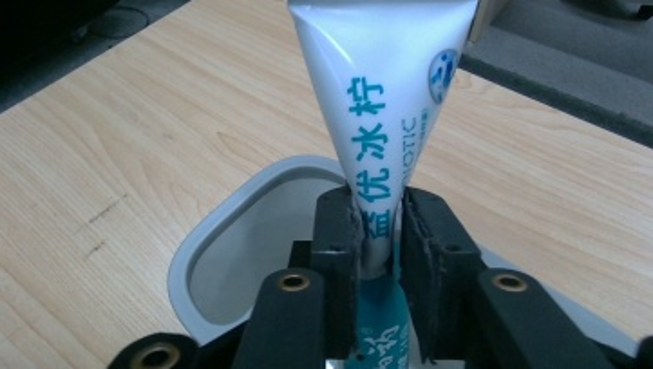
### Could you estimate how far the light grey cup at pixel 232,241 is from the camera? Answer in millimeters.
Estimated at 147 mm.

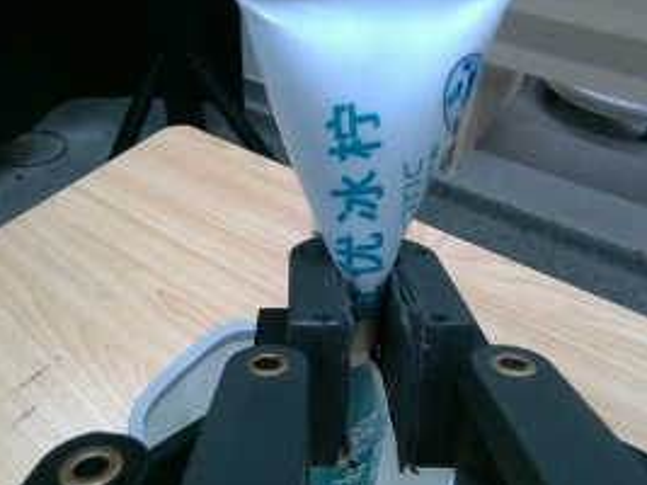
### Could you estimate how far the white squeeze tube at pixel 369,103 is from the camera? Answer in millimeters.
Estimated at 72 mm.

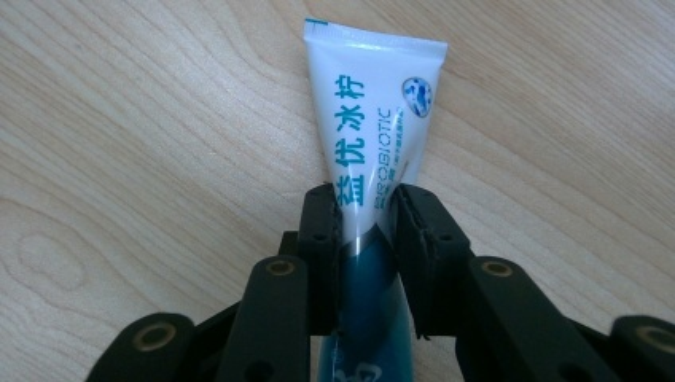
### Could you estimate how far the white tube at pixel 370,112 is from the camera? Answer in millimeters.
Estimated at 87 mm.

